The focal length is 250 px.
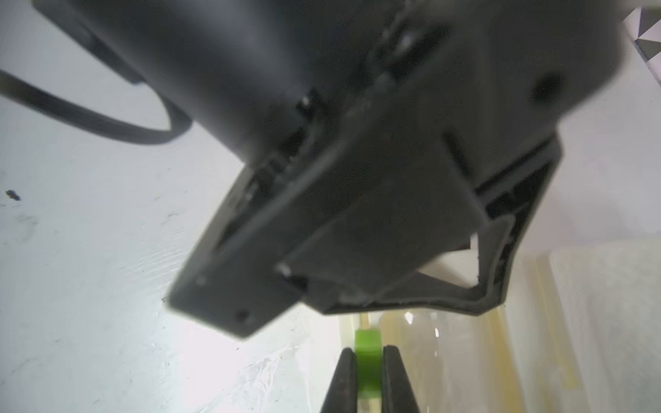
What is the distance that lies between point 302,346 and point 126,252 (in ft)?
0.469

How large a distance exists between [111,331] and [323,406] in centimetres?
18.3

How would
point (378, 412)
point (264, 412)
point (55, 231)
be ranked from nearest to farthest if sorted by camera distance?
1. point (378, 412)
2. point (264, 412)
3. point (55, 231)

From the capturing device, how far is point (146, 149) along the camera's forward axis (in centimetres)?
20.9

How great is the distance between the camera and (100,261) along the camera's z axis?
184mm

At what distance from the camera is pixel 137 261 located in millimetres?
185

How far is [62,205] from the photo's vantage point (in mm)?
194

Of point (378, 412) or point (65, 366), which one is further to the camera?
point (65, 366)

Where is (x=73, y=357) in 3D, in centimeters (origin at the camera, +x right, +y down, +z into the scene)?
(-16.7, 9.2, 16.6)

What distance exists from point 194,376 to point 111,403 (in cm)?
5.0

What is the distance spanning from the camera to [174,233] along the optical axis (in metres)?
0.191

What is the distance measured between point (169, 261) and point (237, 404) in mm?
104

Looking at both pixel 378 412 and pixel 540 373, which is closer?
pixel 378 412

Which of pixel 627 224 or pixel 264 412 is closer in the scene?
pixel 264 412

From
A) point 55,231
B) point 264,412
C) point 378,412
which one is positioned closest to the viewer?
point 378,412

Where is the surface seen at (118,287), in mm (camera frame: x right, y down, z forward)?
(-149, 54, 179)

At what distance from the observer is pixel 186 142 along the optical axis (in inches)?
8.35

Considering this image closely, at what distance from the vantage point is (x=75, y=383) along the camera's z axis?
162 millimetres

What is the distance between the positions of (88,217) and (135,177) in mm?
41

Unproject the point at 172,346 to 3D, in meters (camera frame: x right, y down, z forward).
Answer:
(-0.106, 0.088, 0.168)

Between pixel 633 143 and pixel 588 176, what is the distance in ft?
0.220

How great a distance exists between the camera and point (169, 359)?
0.166 meters

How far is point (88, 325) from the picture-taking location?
6.75 inches
